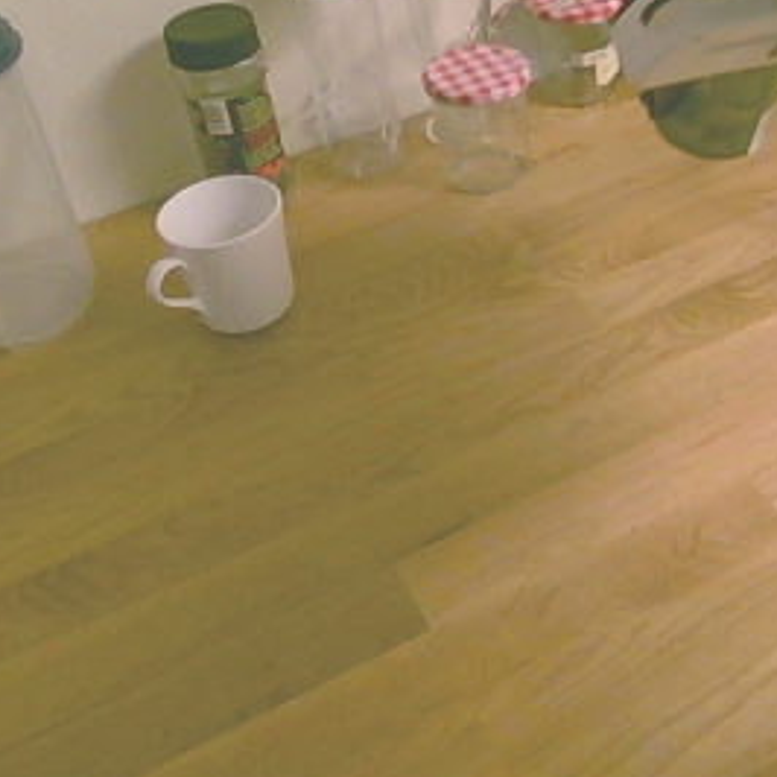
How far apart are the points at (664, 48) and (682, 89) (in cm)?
10.2
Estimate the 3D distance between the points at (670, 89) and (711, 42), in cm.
9.9
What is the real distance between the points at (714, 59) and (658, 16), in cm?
5.9
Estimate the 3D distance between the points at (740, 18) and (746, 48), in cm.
4.7
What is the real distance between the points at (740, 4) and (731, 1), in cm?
0.5
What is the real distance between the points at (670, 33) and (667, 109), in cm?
14.4
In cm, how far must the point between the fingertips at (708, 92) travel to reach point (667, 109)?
4.8
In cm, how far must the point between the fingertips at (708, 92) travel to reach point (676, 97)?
6.1
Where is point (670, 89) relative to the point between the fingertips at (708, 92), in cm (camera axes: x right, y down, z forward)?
-3.1, 0.7, -6.6
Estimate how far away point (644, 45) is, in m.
0.578
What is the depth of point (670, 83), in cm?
66.5
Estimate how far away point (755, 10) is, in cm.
55.4
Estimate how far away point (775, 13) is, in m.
0.559
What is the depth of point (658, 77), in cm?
60.1
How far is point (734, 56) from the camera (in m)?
0.607
